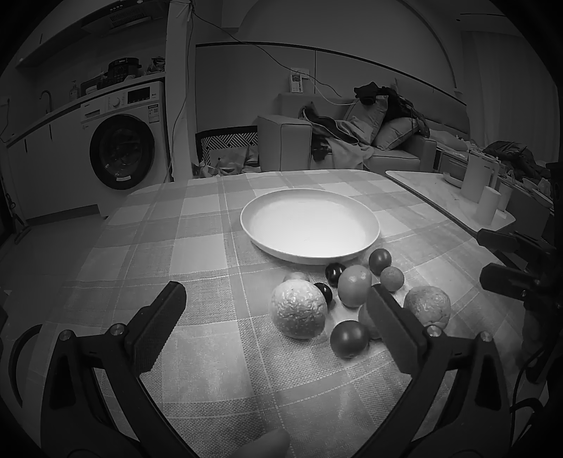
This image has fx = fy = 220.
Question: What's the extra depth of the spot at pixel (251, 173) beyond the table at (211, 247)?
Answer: The depth of the spot at pixel (251, 173) exceeds that of the table at (211, 247) by 0.259m.

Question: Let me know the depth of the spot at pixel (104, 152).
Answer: Looking through the camera, the spot at pixel (104, 152) is about 1.015m away.

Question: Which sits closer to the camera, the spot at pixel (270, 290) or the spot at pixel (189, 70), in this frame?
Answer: Between the spot at pixel (189, 70) and the spot at pixel (270, 290), the nearer to the camera turns out to be the spot at pixel (270, 290).

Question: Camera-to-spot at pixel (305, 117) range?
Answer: Looking through the camera, the spot at pixel (305, 117) is about 1.216m away.

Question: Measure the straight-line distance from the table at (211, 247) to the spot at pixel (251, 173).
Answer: Measured in 3D, the distance from the table at (211, 247) to the spot at pixel (251, 173) is 0.302m.

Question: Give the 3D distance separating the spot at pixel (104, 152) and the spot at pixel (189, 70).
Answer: The estimated distance from the spot at pixel (189, 70) to the spot at pixel (104, 152) is 0.761m.

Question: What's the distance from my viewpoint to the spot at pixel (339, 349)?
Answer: Looking through the camera, the spot at pixel (339, 349) is about 0.137m away.

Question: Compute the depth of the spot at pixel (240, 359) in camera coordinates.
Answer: Along the camera's viewing axis, the spot at pixel (240, 359) is 0.146m out.

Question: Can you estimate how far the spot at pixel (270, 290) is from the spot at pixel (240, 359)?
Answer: Taking depth into account, the spot at pixel (240, 359) and the spot at pixel (270, 290) are 0.083m apart.

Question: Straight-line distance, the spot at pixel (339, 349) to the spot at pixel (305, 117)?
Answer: The straight-line distance between the spot at pixel (339, 349) and the spot at pixel (305, 117) is 1.309m.

